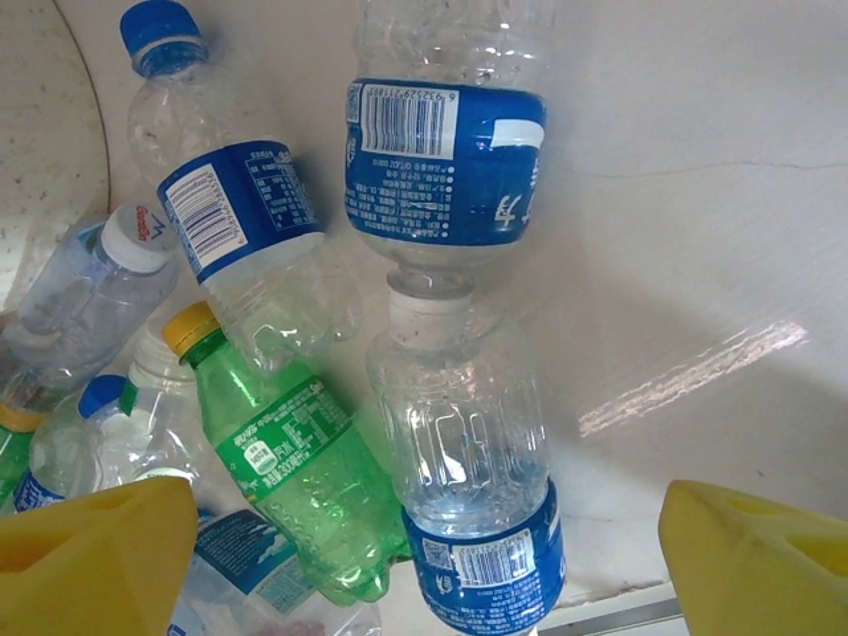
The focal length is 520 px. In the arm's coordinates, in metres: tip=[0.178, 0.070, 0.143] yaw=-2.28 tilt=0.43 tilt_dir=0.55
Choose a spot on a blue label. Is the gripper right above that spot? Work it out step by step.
Blue label: pixel (493, 586)
Going straight down, the gripper lands at: (561, 301)
Gap right in the image ≈ -0.006 m
Gap up in the image ≈ -0.093 m
Image right, in the arm's axes = (cos(yaw), sin(yaw)) = (cos(-2.28), sin(-2.28)) = (-0.651, -0.759)
Image up, in the arm's axes = (-sin(yaw), cos(yaw)) = (0.759, -0.651)
Move = gap right × image right + gap up × image up = -0.006 × (-0.651, -0.759) + (-0.093) × (0.759, -0.651) = (-0.067, 0.065) m
Target = tip + move = (0.178, 0.070) + (-0.067, 0.065) = (0.111, 0.135) m
Distance to move = √((-0.067)² + 0.065²) = 0.093 m
Lined up (within 0.02 m)? 0.093 ≥ 0.02, so no
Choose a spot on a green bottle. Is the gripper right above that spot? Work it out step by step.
Green bottle: pixel (286, 443)
Going straight down, the gripper lands at: (561, 301)
Gap right in the image ≈ -0.104 m
Gap up in the image ≈ -0.064 m
Image right, in the arm's axes = (cos(yaw), sin(yaw)) = (cos(-2.28), sin(-2.28)) = (-0.651, -0.759)
Image up, in the arm's axes = (-sin(yaw), cos(yaw)) = (0.759, -0.651)
Move = gap right × image right + gap up × image up = -0.104 × (-0.651, -0.759) + (-0.064) × (0.759, -0.651) = (0.019, 0.121) m
Target = tip + move = (0.178, 0.070) + (0.019, 0.121) = (0.197, 0.191) m
Distance to move = √(0.019² + 0.121²) = 0.122 m
Lined up (within 0.02 m)? 0.122 ≥ 0.02, so no
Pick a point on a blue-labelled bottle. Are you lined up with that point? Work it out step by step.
Blue-labelled bottle: pixel (207, 145)
Going straight down, the gripper lands at: (561, 301)
Gap right in the image ≈ -0.129 m
Gap up in the image ≈ 0.059 m
Image right, in the arm's axes = (cos(yaw), sin(yaw)) = (cos(-2.28), sin(-2.28)) = (-0.651, -0.759)
Image up, in the arm's axes = (-sin(yaw), cos(yaw)) = (0.759, -0.651)
Move = gap right × image right + gap up × image up = -0.129 × (-0.651, -0.759) + 0.059 × (0.759, -0.651) = (0.129, 0.060) m
Target = tip + move = (0.178, 0.070) + (0.129, 0.060) = (0.307, 0.130) m
Distance to move = √(0.129² + 0.060²) = 0.142 m
Lined up (within 0.02 m)? 0.142 ≥ 0.02, so no
